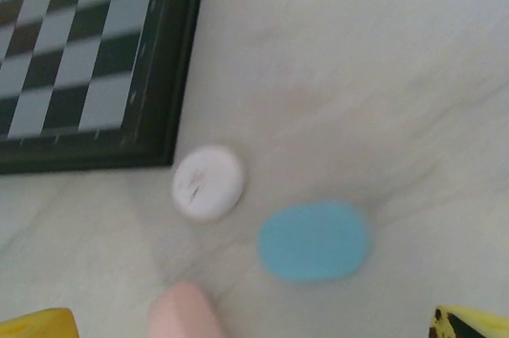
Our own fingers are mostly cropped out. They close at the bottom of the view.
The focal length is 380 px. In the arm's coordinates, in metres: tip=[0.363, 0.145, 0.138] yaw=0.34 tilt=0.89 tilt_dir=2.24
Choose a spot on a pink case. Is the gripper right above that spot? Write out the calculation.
Pink case: at (188, 336)
Spot straight below the gripper: (339, 328)
Offset right in the image ≈ -0.073 m
Offset up in the image ≈ -0.003 m
Image right, in the arm's axes = (cos(yaw), sin(yaw)) = (cos(0.34), sin(0.34)) = (0.943, 0.333)
Image up, in the arm's axes = (-sin(yaw), cos(yaw)) = (-0.333, 0.943)
Move = offset right × image right + offset up × image up = -0.073 × (0.943, 0.333) + (-0.003) × (-0.333, 0.943) = (-0.068, -0.027) m
Target = tip + move = (0.363, 0.145) + (-0.068, -0.027) = (0.295, 0.118) m
Length of the move = √((-0.068)² + (-0.027)²) = 0.073 m
Lined up (within 0.02 m)? 0.073 ≥ 0.02, so no
